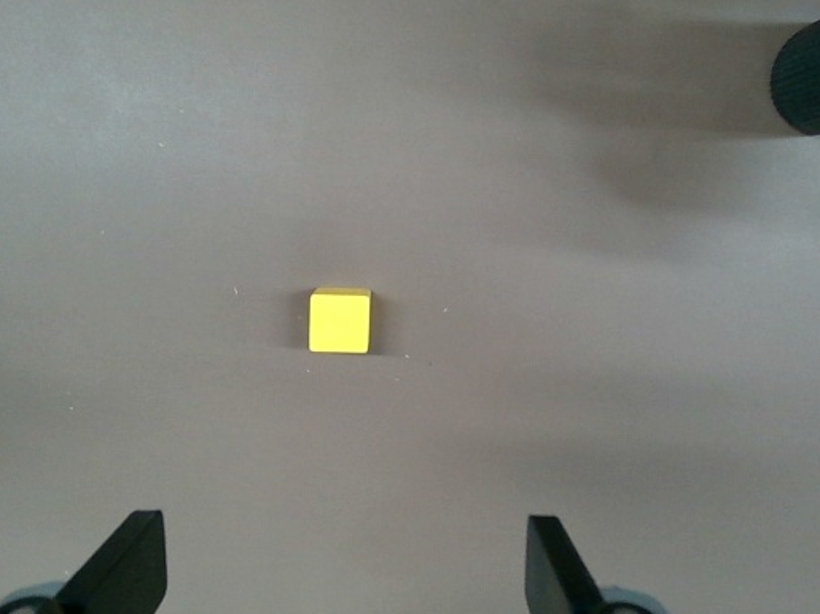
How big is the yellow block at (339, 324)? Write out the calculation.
Physical size: about 5.4 cm
Endpoints: (339, 288), (339, 352)
Size in pixels = 352 - 288 = 64 px
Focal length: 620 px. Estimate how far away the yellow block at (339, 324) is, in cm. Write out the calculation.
Distance = focal length * physical size / size in pixels = 620 * 5.4 / 64 = 52.3 cm
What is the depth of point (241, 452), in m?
0.589
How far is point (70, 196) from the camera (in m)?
0.550
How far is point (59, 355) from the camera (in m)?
0.573
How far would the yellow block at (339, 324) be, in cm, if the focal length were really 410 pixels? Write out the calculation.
Distance = focal length * physical size / size in pixels = 410 * 5.4 / 64 = 34.6 cm
